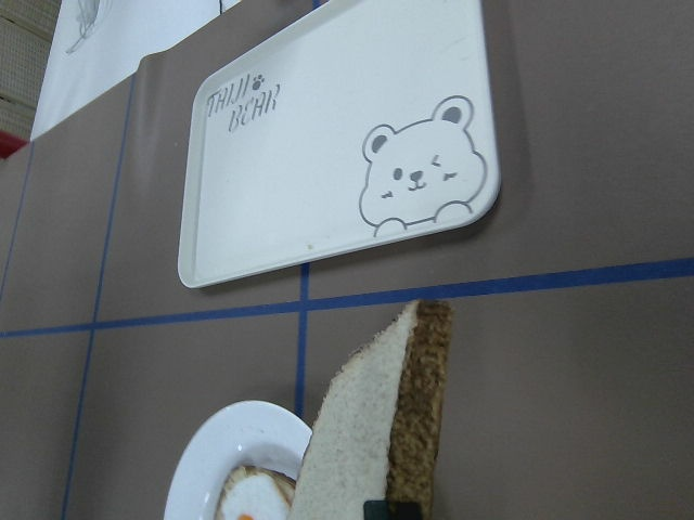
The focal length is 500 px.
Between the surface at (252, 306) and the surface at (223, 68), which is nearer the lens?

The surface at (252, 306)

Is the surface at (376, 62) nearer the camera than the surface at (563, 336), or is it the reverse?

The surface at (563, 336)

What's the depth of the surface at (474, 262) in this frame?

13.6 inches

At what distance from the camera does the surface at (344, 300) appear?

16.3 inches

